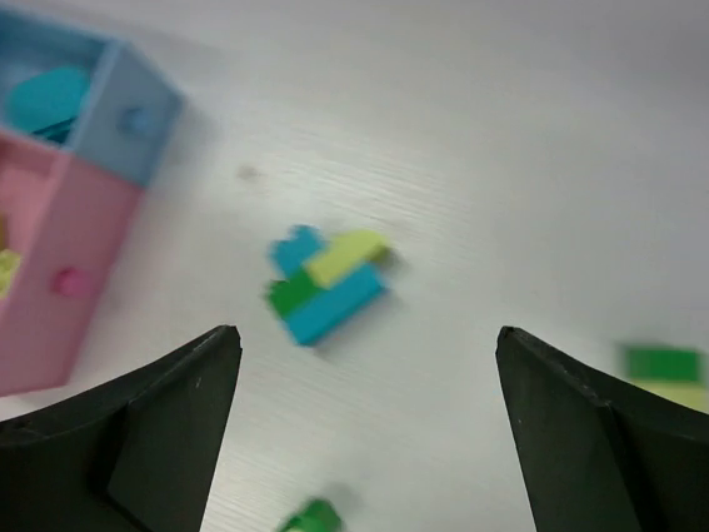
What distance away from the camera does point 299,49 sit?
348 millimetres

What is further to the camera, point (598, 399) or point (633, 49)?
point (633, 49)

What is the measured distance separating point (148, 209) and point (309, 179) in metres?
0.118

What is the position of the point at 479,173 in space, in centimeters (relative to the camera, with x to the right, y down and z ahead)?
(8.0, -5.9, 31.5)

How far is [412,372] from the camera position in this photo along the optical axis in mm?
305

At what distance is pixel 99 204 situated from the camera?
0.312 metres

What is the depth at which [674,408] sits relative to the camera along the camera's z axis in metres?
0.083

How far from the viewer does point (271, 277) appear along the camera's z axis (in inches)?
12.93

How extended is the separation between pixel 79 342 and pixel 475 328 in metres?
0.267

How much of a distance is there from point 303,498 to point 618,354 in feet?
0.692

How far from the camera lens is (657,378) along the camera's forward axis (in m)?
0.255

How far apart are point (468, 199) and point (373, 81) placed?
4.11 inches

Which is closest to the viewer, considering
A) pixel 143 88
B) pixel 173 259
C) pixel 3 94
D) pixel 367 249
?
pixel 367 249

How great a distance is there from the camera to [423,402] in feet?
0.990

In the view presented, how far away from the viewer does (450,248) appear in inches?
12.27

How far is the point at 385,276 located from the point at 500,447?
0.125 metres

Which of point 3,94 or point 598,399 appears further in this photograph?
point 3,94

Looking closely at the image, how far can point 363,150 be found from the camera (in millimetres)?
330

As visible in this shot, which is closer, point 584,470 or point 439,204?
point 584,470

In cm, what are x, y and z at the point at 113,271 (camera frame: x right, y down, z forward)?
(-16.8, 0.3, 34.6)

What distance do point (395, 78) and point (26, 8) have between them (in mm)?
301

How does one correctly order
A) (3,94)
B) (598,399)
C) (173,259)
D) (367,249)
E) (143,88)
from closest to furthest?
(598,399), (367,249), (143,88), (173,259), (3,94)

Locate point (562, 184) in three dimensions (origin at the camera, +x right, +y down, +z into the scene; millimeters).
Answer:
(130, -51, 306)
